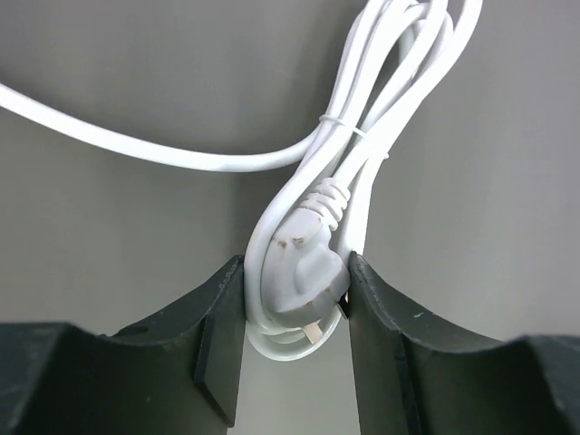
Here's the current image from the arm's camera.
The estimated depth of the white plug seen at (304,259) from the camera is 125 mm.
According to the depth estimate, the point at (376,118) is 138 mm from the camera.
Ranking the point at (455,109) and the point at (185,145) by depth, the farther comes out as the point at (455,109).
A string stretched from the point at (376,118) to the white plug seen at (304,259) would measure 62 mm.
